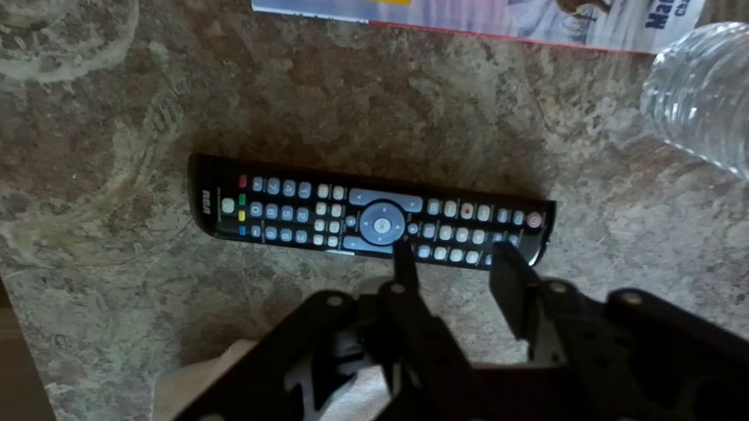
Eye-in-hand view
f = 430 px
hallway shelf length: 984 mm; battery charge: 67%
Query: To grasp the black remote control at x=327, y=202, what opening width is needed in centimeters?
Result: 4
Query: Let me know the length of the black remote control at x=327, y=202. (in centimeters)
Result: 20
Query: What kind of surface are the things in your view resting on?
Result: A mottled, stone-patterned tabletop
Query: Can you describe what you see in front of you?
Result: A black remote control with many buttons lies on a mottled, stone-patterned surface. Part of a printed magazine or flyer is at the top, and a clear ridged object, like a glass or plastic container, is at the upper right. My dark gripper reaches in from the bottom.
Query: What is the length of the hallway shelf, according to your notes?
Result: 984 mm
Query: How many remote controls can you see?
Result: There is one remote control.
